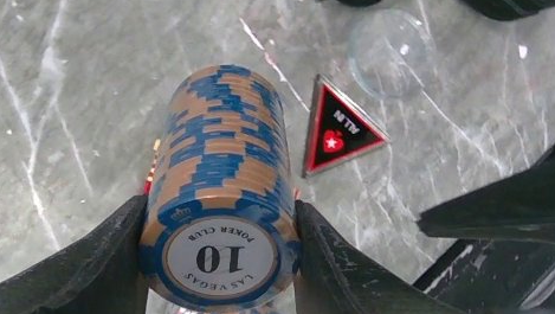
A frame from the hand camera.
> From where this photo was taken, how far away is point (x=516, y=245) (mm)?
I'd say 394 millimeters.
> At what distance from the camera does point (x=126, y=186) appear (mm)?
It's about 306 millimeters away.
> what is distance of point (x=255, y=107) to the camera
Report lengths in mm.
Looks like 150 millimeters.
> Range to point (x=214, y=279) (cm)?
Point (x=214, y=279) sits about 12.6 centimeters away.
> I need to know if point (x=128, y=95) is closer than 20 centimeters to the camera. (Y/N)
N
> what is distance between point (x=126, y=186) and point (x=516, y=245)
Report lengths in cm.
About 28.9 centimeters.
